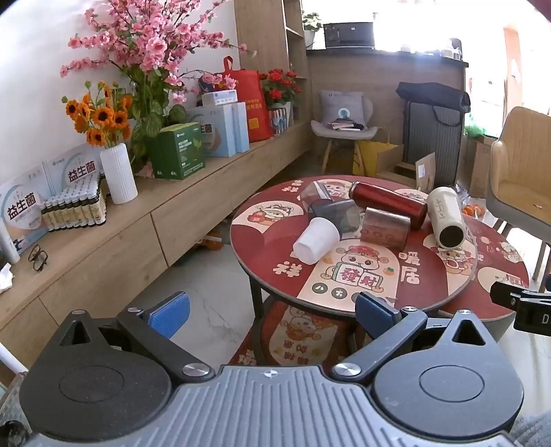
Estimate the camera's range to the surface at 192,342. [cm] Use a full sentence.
The surface at 192,342 appears at a camera distance of 84.3 centimeters.
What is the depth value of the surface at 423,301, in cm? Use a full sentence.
The estimated depth of the surface at 423,301 from the camera is 34.9 centimeters.
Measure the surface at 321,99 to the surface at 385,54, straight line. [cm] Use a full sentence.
The Euclidean distance from the surface at 321,99 to the surface at 385,54 measures 71.0 centimeters.
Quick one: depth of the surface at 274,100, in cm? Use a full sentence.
The surface at 274,100 sits 146.5 centimeters from the camera.
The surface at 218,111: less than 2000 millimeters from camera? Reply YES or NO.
YES
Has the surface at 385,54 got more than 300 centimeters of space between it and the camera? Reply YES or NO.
NO
